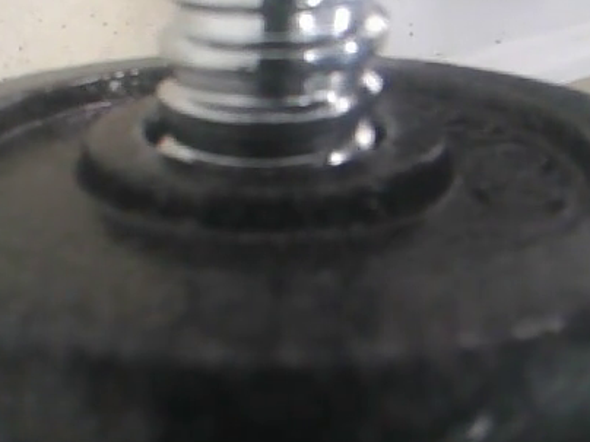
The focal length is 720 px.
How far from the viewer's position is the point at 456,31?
24.4cm

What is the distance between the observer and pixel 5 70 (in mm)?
227

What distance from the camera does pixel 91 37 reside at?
23.1cm

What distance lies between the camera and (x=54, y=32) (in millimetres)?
230

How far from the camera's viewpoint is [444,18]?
0.244 m
